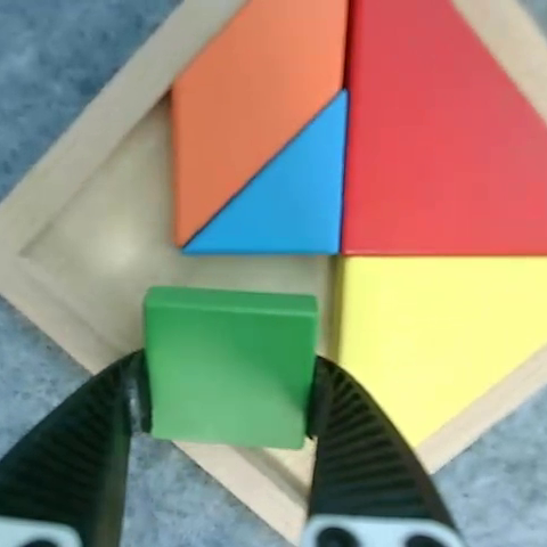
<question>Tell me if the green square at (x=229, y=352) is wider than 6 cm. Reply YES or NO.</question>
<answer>NO</answer>
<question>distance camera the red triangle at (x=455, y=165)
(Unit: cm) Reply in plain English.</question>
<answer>Estimated at 10.9 cm.</answer>
